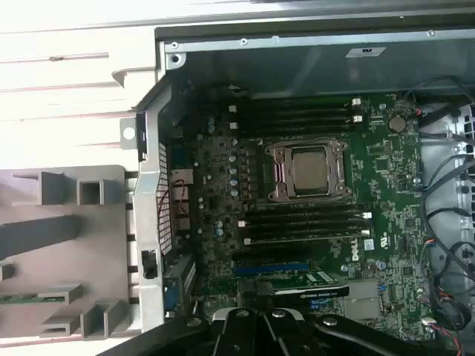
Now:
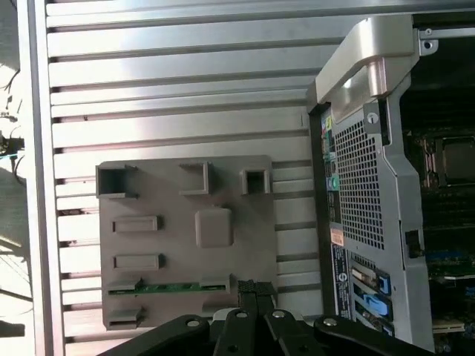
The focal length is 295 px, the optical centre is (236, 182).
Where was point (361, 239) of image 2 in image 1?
hidden
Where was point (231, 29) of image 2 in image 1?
[87, 38]
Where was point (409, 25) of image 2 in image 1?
[152, 39]
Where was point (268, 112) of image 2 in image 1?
hidden
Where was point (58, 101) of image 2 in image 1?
out of view
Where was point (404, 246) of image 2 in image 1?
[140, 266]
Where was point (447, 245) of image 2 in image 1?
[297, 256]
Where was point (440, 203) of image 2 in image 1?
[291, 214]
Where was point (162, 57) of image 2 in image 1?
[18, 67]
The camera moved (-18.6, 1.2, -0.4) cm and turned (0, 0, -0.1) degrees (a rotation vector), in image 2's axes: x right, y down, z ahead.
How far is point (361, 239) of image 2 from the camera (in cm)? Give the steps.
Match in image 1: hidden, so can't triangulate
Depth ≈ 27.4 cm
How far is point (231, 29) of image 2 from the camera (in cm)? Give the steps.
Match in image 1: (87, 38)
Lens distortion: small
Without the rotation = (87, 38) rotated by (0, 0, 0.1) degrees = (87, 38)
Parallax in x = 87 − 231 = -144 px
Pixels from centre = 87 − 236 = -149 px
Depth = (focal length × move right − pixels from centre × move ahead) ÷ parallax = (295 × (-18.6) − (-149) × (-0.4)) ÷ (-144) = (-5487 − 59.6) ÷ (-144) = -5546.6 ÷ (-144) = 38.5 cm
